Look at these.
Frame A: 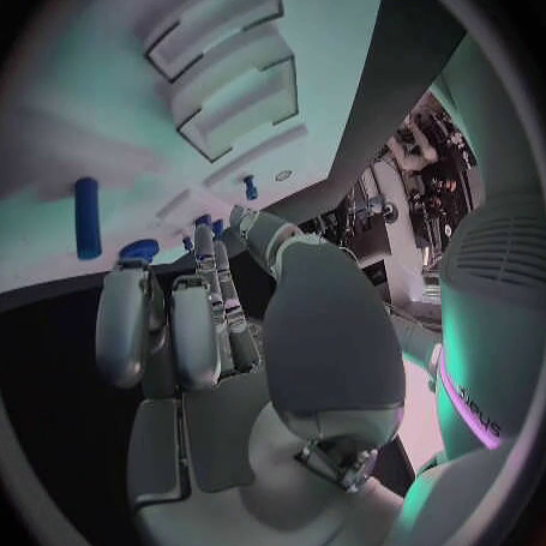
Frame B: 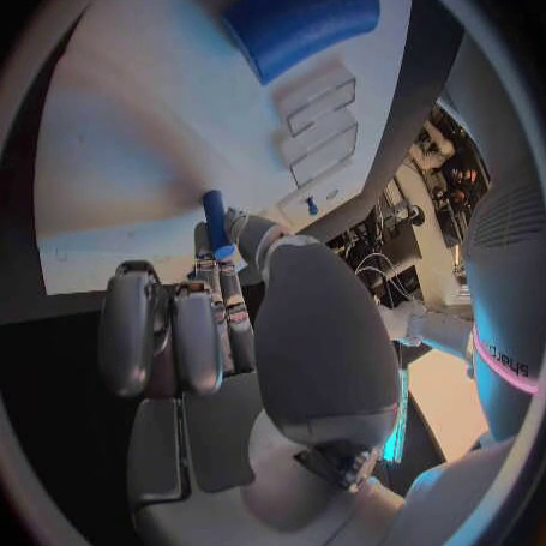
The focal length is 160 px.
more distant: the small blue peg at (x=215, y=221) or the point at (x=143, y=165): the small blue peg at (x=215, y=221)
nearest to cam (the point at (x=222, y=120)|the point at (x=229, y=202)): the point at (x=222, y=120)
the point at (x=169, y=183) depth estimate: 0.101 m
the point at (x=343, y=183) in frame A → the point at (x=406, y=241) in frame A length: 2.957 m
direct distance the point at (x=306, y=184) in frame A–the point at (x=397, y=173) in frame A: 3.140 m
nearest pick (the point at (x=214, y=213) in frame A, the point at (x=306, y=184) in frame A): the point at (x=214, y=213) in frame A
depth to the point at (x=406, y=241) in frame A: 2.302 m
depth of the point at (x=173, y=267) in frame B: 0.217 m
